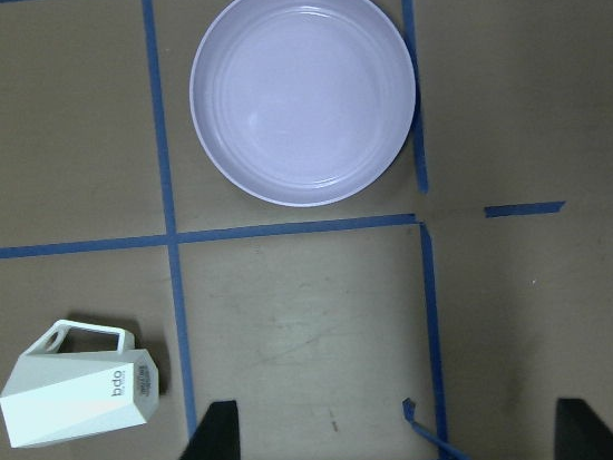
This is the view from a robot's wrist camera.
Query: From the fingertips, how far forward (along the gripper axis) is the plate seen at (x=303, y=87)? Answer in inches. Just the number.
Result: 13.1
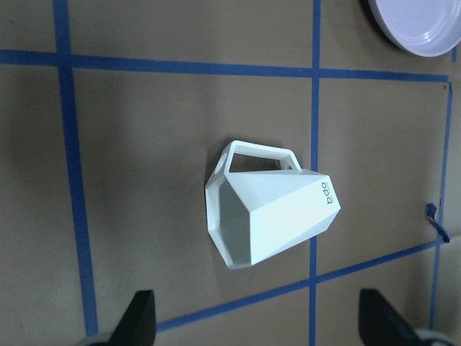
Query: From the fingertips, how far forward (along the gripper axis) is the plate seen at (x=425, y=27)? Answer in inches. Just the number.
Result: 10.8
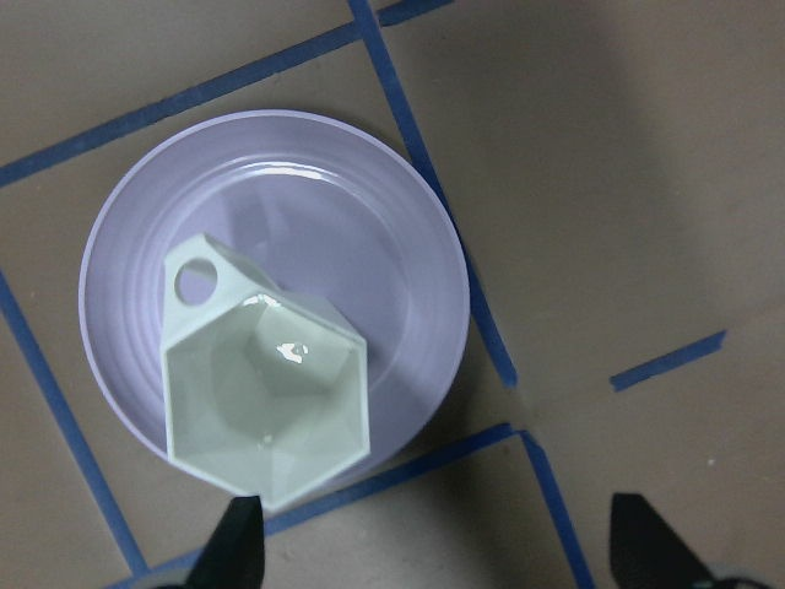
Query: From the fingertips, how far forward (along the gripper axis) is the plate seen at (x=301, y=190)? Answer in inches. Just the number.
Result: 6.5
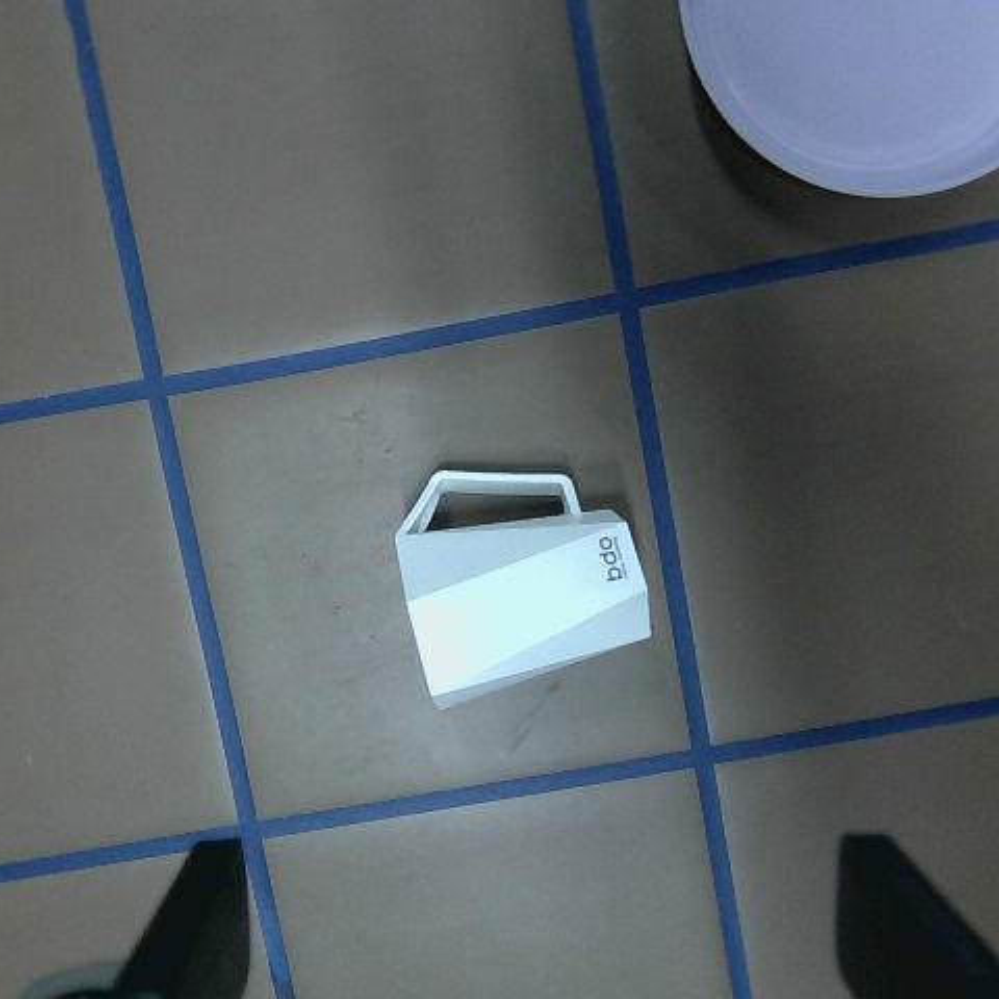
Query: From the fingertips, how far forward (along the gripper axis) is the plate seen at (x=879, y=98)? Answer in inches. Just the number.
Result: 12.8
